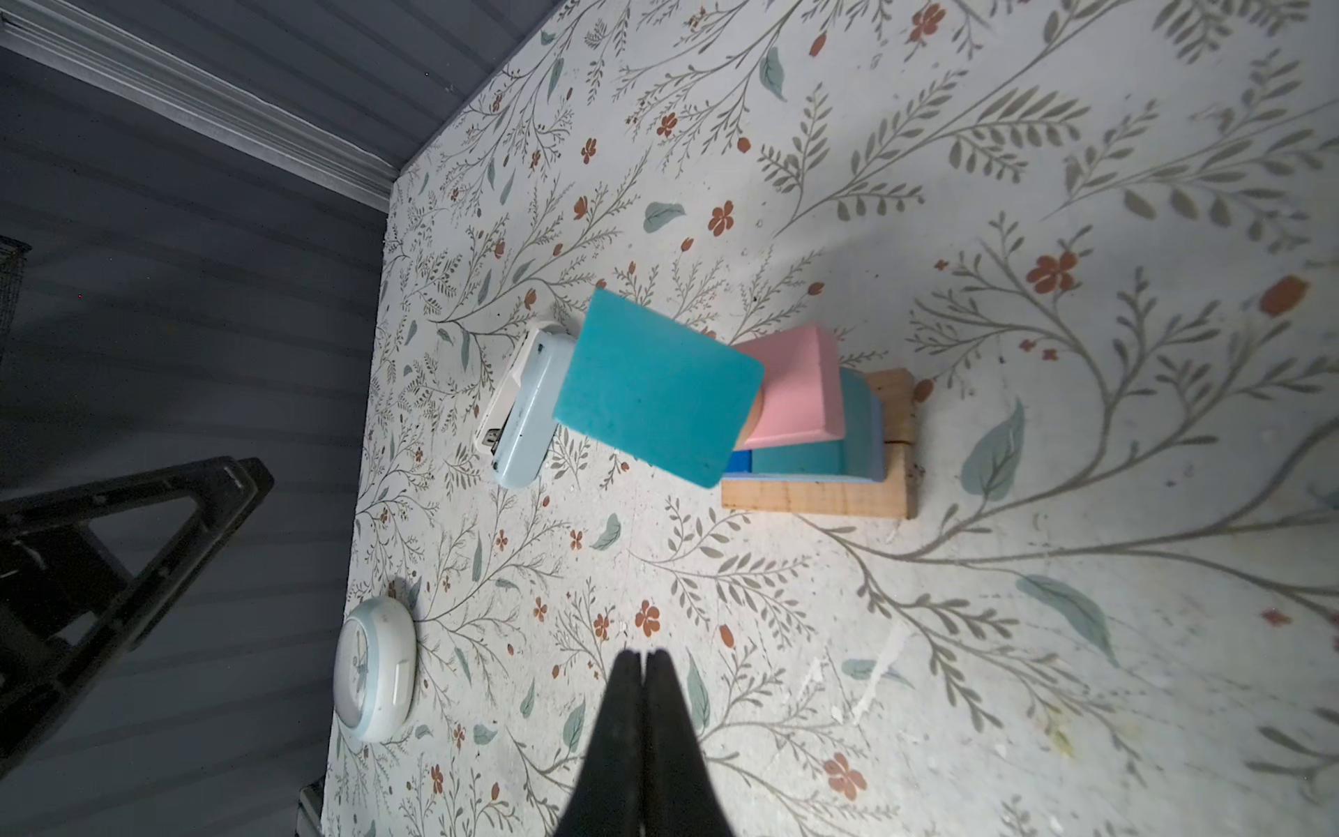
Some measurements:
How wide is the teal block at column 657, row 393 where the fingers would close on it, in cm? 4.0 cm
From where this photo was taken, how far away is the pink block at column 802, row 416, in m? 0.127 m
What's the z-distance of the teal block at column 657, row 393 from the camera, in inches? 4.0 in
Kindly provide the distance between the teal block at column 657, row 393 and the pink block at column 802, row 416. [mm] 47 mm
